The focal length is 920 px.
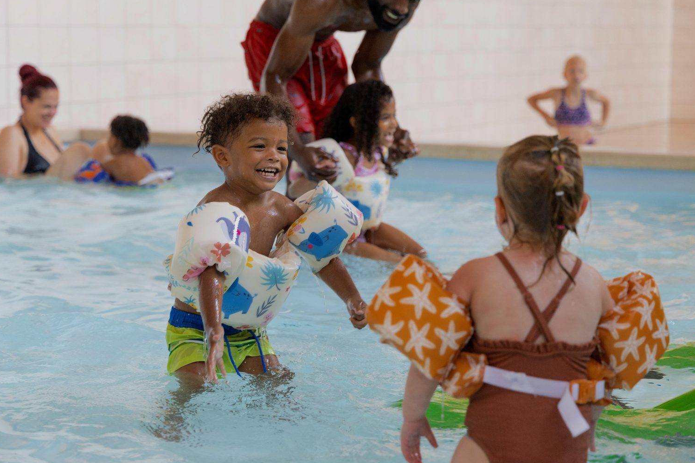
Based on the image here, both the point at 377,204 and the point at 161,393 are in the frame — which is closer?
the point at 161,393

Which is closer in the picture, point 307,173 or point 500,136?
point 307,173

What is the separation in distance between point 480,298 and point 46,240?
13.3 feet

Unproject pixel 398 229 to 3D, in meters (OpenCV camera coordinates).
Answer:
(0.29, -0.01, 5.23)

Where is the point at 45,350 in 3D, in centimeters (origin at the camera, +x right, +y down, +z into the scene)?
(-116, 46, 354)

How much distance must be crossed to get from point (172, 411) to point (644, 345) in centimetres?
144

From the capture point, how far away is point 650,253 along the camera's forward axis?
515cm

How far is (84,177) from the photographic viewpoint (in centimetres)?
714

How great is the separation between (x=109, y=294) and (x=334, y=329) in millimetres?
1176

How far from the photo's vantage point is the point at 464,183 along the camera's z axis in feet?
23.6

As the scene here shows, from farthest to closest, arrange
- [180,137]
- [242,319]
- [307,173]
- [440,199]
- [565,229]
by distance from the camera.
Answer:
[180,137] > [440,199] > [307,173] > [242,319] > [565,229]

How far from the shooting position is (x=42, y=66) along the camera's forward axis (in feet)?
26.6

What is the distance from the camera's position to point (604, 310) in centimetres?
211

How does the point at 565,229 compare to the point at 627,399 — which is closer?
the point at 565,229

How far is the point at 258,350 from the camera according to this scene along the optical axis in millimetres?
2992

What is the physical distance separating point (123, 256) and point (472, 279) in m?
3.51

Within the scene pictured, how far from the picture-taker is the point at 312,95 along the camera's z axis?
4940 millimetres

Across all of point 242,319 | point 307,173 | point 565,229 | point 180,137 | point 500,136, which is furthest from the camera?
point 500,136

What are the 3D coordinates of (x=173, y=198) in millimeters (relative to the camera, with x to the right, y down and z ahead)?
(-1293, -245, 6868)

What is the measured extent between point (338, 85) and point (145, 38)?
4377 mm

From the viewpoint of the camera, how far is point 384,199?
4850mm

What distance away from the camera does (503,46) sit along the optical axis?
12634 millimetres

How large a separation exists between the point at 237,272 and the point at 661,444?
130 cm
